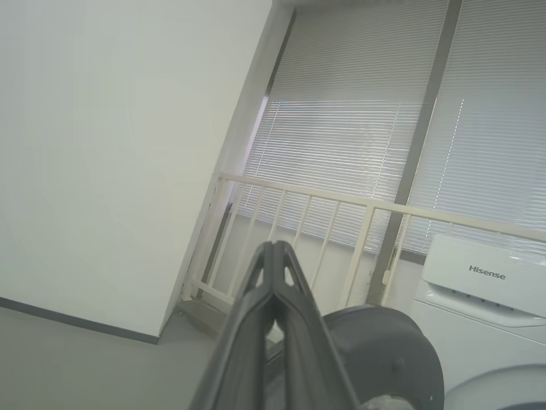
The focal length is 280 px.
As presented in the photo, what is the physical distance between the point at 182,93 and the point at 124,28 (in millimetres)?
393

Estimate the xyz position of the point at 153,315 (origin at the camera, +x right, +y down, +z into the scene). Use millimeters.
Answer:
(-675, 628, 1565)

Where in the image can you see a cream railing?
(373,210)

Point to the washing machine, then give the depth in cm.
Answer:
(515, 318), 42.0 cm

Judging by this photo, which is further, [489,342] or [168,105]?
[168,105]

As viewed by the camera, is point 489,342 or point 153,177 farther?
point 153,177

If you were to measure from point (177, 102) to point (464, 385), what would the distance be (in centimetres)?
164.5

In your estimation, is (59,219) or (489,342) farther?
(59,219)

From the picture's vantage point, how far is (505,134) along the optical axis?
1364 mm

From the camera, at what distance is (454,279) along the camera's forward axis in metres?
0.499

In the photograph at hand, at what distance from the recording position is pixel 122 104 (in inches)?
56.51

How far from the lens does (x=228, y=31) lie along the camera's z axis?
166.3cm

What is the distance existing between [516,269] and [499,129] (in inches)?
50.97

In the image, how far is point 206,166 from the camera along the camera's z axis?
64.80 inches

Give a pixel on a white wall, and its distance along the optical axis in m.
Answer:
(78, 143), 1.372 m

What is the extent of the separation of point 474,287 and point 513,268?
0.236ft

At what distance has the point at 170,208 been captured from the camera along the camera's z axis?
1568 mm

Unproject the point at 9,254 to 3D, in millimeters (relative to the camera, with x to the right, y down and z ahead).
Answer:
(-1234, 229, 1284)

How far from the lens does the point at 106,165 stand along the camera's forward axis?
1426 millimetres

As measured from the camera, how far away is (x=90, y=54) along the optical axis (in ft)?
4.474
